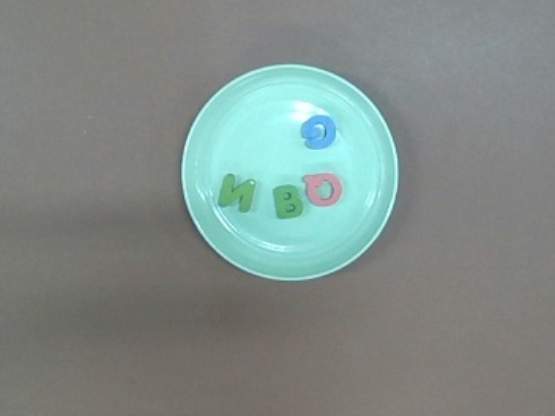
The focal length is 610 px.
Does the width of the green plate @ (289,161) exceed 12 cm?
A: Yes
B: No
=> A: Yes
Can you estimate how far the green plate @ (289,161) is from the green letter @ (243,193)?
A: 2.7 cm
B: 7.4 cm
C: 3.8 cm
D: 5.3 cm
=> D: 5.3 cm
